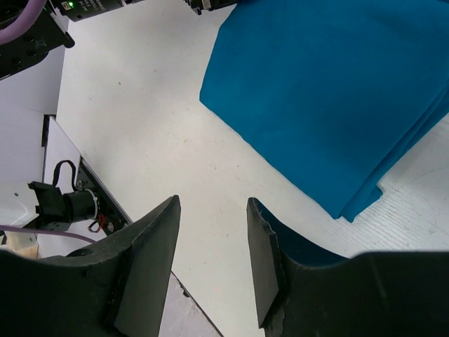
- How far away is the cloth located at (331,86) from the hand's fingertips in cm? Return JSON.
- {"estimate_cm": 16.1}
